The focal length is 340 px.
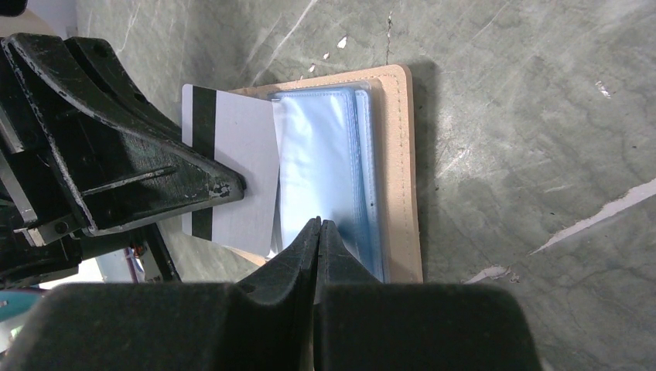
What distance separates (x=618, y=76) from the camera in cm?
7.8

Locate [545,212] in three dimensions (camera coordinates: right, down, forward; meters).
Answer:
(0.061, 0.008, 0.095)

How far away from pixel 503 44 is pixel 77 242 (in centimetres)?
42.6

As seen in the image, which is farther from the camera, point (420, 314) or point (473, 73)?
point (473, 73)

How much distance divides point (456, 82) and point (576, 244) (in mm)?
58

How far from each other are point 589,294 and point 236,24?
195mm

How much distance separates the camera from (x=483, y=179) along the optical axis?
0.348 ft

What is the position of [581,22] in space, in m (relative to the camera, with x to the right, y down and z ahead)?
(0.060, -0.039, 0.081)

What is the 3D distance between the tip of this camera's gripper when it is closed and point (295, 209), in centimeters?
2.2

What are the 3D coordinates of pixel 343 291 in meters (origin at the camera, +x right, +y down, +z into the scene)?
(0.001, 0.011, 0.033)

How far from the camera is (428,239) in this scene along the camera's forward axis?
125 millimetres

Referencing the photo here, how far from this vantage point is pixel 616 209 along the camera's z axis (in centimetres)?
8.4

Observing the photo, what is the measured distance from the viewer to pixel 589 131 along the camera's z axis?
0.276 ft

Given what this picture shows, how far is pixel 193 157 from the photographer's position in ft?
0.544

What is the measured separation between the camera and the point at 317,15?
0.460 feet

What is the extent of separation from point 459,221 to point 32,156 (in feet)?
0.644

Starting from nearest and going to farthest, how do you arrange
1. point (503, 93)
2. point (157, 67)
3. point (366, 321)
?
point (366, 321) < point (503, 93) < point (157, 67)

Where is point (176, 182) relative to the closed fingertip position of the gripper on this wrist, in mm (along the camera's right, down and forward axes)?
(-75, -20, 23)

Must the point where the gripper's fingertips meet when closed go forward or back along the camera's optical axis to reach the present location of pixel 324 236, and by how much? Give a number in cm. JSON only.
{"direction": "back", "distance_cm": 3.0}

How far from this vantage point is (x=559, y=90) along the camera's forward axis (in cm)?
8.7

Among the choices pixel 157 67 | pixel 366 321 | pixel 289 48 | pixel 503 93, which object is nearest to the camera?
pixel 366 321

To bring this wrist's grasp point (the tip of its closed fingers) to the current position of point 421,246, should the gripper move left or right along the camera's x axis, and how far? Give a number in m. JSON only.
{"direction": "right", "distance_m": 0.039}

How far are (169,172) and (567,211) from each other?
16.8 cm

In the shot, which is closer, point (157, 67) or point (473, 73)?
point (473, 73)

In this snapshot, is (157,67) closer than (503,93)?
No

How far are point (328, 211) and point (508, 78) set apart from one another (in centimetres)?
8.5

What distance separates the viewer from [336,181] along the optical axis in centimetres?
13.9
